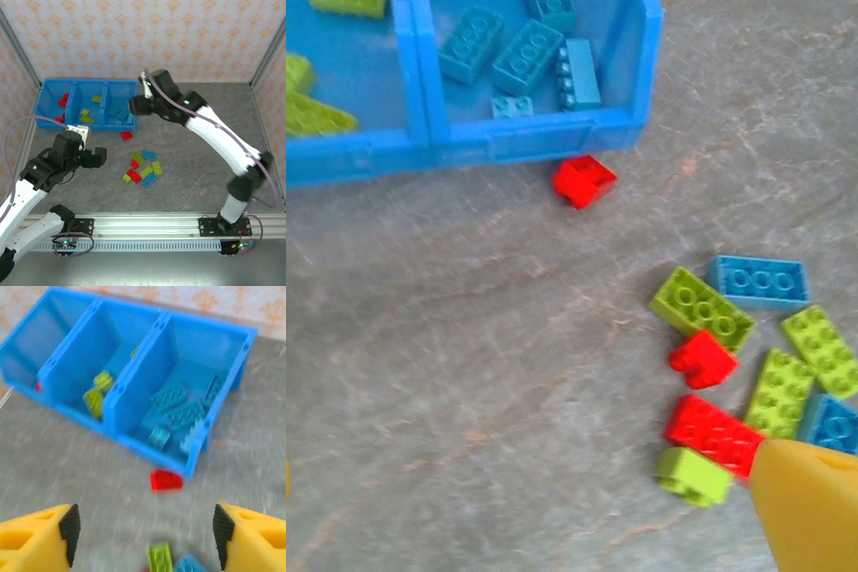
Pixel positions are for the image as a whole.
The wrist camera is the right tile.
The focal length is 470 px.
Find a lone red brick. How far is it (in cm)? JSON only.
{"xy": [584, 181], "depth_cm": 33.2}
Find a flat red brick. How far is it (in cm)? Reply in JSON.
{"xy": [715, 431], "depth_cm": 29.4}
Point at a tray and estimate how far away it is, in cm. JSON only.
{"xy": [316, 161], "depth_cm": 30.8}
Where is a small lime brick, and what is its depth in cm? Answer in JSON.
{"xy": [692, 474], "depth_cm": 27.2}
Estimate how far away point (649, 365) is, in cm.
32.4
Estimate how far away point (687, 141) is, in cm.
39.4
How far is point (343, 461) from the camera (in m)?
0.29
